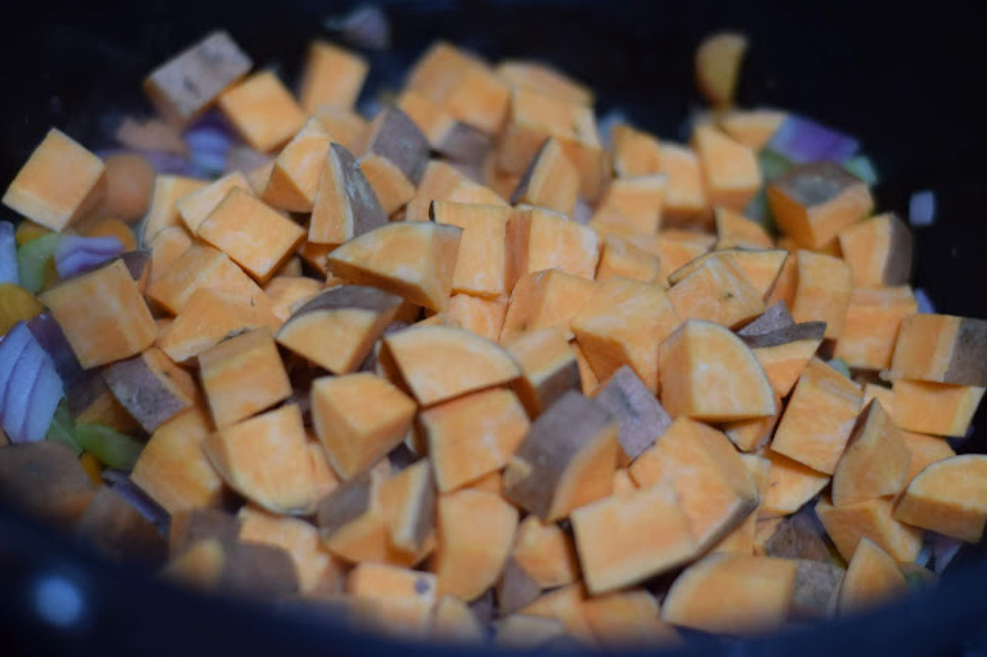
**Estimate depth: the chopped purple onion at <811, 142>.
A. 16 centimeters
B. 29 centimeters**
B

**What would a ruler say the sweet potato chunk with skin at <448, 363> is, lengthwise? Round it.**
2 centimeters

